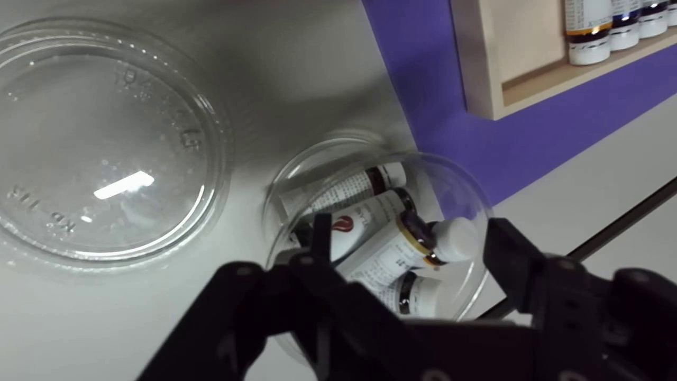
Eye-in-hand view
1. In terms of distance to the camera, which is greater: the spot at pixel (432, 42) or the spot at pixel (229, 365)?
spot at pixel (432, 42)
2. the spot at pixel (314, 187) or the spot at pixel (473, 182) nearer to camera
spot at pixel (314, 187)
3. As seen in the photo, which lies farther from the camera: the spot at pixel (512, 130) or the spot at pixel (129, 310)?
spot at pixel (512, 130)
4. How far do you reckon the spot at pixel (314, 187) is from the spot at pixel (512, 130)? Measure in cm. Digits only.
14.6
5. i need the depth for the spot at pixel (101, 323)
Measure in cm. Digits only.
21.9
